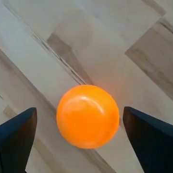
[INFO] the orange fruit located at (x=88, y=115) width estimate (millimeters): 47
